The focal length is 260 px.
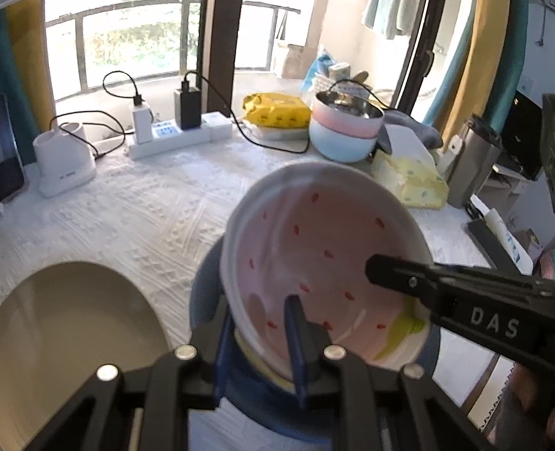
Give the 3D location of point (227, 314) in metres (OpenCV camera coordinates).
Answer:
(-0.020, 0.035, 0.098)

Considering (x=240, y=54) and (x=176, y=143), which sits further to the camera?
(x=240, y=54)

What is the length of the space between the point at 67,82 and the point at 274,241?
1994 mm

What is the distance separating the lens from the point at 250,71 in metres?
1.946

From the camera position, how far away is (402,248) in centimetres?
15.1

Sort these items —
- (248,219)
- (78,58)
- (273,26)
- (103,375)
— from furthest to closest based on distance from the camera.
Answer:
(273,26) → (78,58) → (248,219) → (103,375)

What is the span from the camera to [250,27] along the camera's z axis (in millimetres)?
1699

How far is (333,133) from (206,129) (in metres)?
0.210

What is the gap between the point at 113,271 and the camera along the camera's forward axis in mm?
172

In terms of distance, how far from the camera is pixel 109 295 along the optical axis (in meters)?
0.175

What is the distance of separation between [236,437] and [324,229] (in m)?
0.165

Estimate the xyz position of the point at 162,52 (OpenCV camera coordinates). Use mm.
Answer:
(-815, -1297, 1477)

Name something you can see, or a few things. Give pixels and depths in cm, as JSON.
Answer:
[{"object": "pink plate", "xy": [320, 262], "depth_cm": 17.4}, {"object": "beige plate", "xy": [64, 347], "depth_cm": 14.9}]

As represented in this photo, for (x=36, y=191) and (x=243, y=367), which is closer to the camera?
(x=243, y=367)

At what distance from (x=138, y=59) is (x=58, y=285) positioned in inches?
77.16

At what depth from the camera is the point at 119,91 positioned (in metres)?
1.444

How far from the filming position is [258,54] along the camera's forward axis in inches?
75.13

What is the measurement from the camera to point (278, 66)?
197.5 cm
